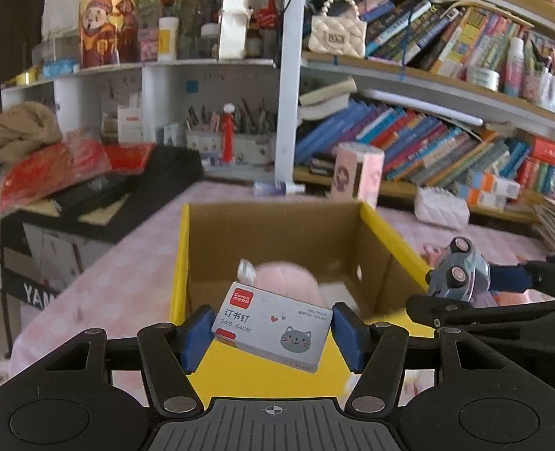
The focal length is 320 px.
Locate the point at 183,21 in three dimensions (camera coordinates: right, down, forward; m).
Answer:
(-0.256, -0.558, 0.723)

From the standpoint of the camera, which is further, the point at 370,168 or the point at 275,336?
the point at 370,168

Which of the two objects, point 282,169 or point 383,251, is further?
point 282,169

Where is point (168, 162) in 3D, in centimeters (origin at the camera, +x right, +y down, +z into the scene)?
(-25.7, -15.1, 72.2)

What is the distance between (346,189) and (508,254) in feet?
1.309

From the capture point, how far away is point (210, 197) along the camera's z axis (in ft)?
2.277

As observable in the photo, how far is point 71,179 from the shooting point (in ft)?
2.063

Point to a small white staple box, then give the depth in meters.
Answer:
[272,330], 0.134 meters

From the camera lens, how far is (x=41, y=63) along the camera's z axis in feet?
2.607

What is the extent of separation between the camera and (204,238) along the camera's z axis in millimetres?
395

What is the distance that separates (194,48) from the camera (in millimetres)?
758

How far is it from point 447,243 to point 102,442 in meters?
0.652

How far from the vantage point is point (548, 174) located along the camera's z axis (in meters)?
0.682

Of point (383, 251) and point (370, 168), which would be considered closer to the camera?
point (383, 251)

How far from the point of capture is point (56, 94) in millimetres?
816

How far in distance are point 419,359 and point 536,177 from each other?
96.1cm

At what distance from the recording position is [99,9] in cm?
64.4

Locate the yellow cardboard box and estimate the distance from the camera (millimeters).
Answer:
(393, 233), 347 millimeters

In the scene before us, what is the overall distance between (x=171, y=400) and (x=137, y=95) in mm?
977
